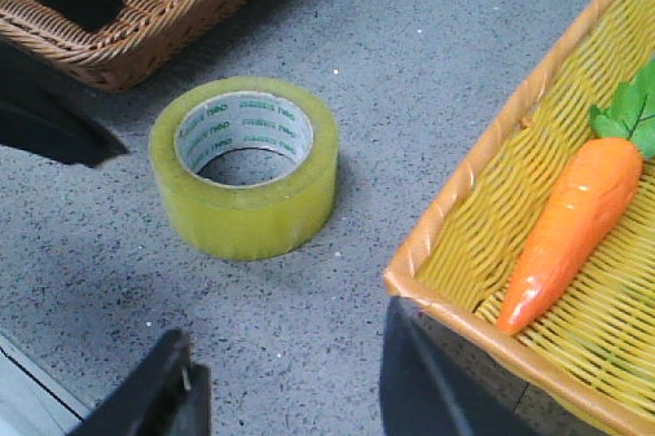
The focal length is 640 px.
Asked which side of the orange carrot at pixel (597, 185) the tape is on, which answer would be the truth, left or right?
left
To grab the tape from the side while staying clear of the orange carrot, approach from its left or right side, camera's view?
left
